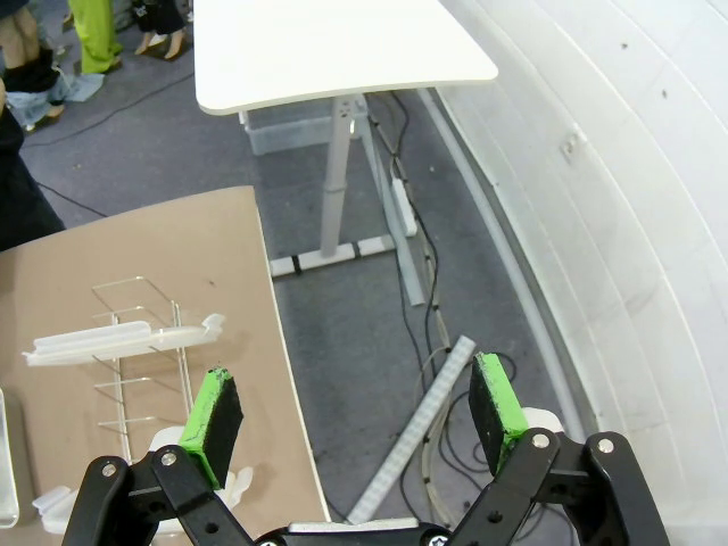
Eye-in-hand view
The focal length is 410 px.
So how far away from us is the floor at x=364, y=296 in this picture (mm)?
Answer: Around 1478 millimeters.
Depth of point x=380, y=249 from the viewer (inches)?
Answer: Around 61.6 inches.
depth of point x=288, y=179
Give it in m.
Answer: Around 1.732 meters.
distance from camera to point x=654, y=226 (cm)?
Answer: Around 85.7 centimeters.
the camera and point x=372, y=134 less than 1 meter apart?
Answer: Nope.
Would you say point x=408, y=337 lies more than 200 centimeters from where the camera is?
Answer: Nope.
